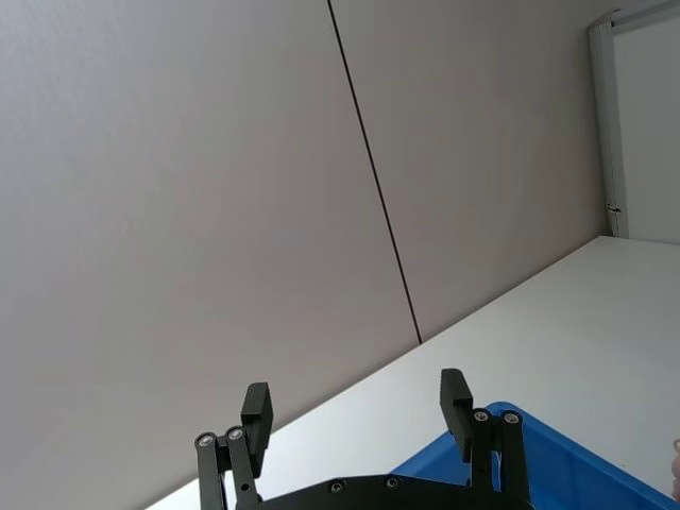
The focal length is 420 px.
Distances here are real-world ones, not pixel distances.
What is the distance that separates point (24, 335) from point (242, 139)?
284mm

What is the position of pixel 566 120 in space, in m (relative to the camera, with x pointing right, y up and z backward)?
(0.371, 0.211, -0.685)

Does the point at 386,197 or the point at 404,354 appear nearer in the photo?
the point at 386,197

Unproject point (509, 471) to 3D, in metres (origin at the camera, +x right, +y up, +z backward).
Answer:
(0.057, -0.076, -0.141)

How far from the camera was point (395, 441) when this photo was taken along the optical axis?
0.446 m

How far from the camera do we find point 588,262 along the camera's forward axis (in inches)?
27.22

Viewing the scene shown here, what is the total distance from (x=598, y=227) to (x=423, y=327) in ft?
1.373

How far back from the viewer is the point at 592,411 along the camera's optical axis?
0.409 metres

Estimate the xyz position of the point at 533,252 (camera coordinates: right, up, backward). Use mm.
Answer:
(321, -6, -698)

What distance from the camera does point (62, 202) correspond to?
0.388 metres

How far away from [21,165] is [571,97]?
0.751m

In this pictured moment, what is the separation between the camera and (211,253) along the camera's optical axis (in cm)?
45.8

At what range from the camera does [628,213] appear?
0.713m

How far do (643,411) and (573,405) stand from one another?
58mm

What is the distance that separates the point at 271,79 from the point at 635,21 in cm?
54.1

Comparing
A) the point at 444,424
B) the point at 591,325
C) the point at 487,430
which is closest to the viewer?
the point at 487,430

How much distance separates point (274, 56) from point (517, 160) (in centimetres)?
40.3

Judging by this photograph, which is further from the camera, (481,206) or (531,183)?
(531,183)

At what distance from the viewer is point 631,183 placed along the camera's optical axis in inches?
27.23

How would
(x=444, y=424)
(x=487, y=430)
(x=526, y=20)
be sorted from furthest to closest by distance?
1. (x=526, y=20)
2. (x=444, y=424)
3. (x=487, y=430)

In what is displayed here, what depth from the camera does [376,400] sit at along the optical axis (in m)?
0.514

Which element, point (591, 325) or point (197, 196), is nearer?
point (197, 196)

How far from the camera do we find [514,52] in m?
0.612
